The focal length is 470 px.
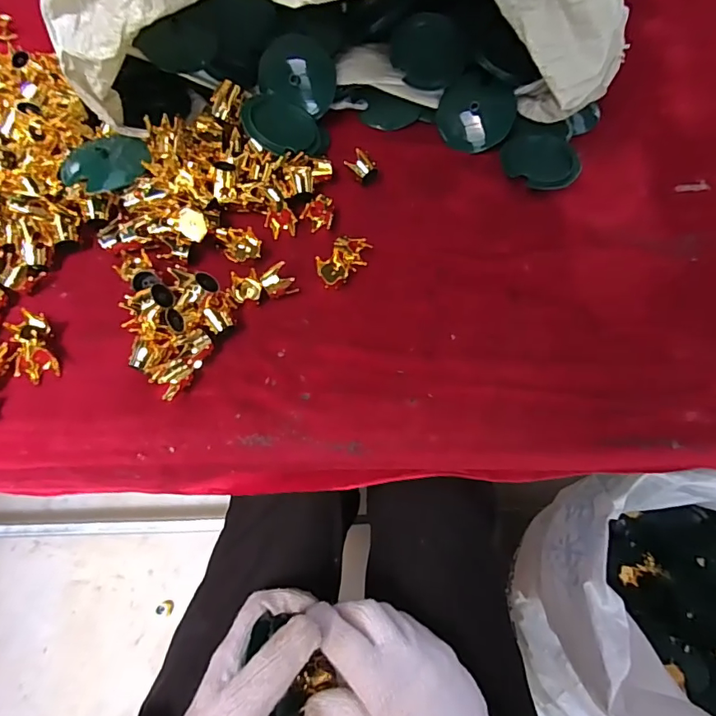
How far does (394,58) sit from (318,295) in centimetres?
26.8

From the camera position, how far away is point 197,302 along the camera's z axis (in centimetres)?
36.4

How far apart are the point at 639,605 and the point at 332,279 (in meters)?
0.64

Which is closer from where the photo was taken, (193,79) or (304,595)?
(304,595)

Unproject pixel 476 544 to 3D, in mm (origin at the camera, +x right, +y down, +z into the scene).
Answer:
(106, 168, 424)

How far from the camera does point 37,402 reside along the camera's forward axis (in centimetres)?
36.1

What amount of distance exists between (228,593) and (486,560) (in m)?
0.23

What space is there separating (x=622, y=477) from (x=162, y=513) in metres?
0.95

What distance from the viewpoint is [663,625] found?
638 millimetres

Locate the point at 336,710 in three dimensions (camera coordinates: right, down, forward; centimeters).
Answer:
(-1.4, 23.3, 31.0)

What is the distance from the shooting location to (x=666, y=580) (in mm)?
636

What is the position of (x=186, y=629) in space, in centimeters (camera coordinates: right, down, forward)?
(-15.4, 24.3, 42.1)

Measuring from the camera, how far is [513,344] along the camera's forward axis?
37.8 cm

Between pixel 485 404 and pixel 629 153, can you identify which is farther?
pixel 629 153

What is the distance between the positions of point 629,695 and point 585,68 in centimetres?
58.8

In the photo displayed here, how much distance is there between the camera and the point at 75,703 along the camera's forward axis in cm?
87.8

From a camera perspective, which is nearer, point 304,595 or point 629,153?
point 304,595

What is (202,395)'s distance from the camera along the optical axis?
0.36 meters

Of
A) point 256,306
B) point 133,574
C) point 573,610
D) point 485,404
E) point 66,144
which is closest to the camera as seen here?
point 485,404

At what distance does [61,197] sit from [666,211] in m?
0.56

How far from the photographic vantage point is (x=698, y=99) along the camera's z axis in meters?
0.51

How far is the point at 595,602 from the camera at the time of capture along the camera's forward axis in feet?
1.49

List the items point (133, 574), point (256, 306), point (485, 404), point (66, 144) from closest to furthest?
point (485, 404) → point (256, 306) → point (66, 144) → point (133, 574)
